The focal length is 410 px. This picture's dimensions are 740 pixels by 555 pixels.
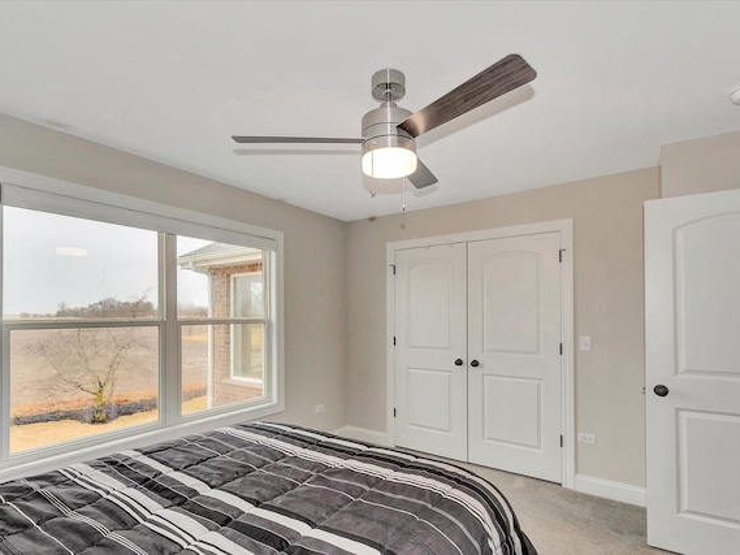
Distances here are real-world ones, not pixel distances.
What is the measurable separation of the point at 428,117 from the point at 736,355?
7.11 feet

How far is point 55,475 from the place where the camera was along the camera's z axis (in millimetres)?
1647

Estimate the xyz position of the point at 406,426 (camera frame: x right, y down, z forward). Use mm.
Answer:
(374, 1536, 4209)

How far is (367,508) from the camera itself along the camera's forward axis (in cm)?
137

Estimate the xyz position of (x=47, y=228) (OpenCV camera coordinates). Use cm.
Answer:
(-189, -29, 240)

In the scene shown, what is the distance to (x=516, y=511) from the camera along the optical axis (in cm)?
293

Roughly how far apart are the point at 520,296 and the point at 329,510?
2705mm

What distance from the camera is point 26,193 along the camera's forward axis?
227 centimetres

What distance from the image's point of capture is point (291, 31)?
1.57 metres

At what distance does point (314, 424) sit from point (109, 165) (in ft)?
9.61

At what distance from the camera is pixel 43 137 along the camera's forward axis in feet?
7.70

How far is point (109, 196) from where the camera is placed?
262cm

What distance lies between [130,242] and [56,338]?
2.45 feet

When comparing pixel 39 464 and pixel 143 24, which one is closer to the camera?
pixel 143 24

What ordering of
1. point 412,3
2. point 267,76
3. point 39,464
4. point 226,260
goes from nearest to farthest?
1. point 412,3
2. point 267,76
3. point 39,464
4. point 226,260

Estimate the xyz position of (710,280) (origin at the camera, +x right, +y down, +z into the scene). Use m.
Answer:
(1.93, 0.02, 2.33)

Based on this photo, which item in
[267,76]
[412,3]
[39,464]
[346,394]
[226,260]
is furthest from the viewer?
[346,394]

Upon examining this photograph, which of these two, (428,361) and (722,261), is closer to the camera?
(722,261)

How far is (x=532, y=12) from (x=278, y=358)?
322 cm

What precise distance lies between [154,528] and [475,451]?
10.2 ft

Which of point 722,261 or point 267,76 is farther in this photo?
point 722,261

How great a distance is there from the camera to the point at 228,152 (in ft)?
9.03

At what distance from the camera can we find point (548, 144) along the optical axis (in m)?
2.63
